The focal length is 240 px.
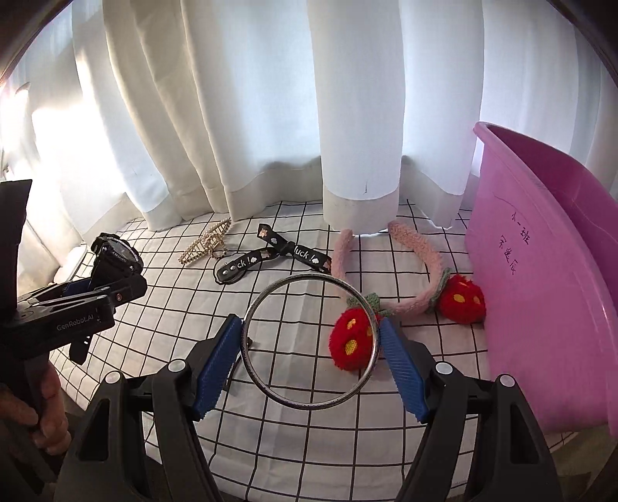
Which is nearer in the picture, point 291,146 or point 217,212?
point 291,146

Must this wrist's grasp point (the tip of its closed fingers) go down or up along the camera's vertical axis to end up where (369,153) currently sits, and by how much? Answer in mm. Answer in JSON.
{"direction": "up", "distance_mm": 164}

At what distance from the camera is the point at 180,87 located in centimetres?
23.9

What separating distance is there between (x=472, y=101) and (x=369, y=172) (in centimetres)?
17.2

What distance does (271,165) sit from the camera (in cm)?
38.0

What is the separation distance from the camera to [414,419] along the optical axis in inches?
7.13

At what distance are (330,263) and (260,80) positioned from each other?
0.283 metres

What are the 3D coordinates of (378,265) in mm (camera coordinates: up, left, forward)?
(-3, -92, 314)

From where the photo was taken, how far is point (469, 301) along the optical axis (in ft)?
0.738

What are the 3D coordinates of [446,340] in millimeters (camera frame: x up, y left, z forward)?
(-89, -156, 231)

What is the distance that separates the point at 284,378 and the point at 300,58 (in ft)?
1.306

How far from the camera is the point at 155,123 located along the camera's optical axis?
10.76 inches

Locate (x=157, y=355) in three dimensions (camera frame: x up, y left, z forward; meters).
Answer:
(-0.125, 0.207, 0.256)

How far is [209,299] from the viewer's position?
1.012 ft

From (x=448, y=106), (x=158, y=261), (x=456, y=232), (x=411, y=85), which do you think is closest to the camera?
(x=448, y=106)

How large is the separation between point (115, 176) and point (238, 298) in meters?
0.464

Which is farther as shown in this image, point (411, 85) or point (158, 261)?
point (158, 261)

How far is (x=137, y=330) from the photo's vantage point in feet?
0.930

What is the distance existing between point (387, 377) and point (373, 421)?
49 mm

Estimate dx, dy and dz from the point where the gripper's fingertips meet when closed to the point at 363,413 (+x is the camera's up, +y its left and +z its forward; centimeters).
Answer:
(-11.1, -5.1, 6.7)

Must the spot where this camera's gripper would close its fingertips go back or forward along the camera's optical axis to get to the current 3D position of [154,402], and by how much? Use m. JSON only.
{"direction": "back", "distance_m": 0.078}

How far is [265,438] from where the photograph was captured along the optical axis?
7.33 inches

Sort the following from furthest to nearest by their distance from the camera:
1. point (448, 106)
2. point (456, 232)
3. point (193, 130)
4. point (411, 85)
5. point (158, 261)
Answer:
point (158, 261) > point (456, 232) > point (193, 130) > point (411, 85) > point (448, 106)

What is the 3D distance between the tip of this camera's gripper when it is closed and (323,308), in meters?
0.154

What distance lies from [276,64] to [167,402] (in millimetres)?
367

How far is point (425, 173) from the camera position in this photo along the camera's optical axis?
1.071ft
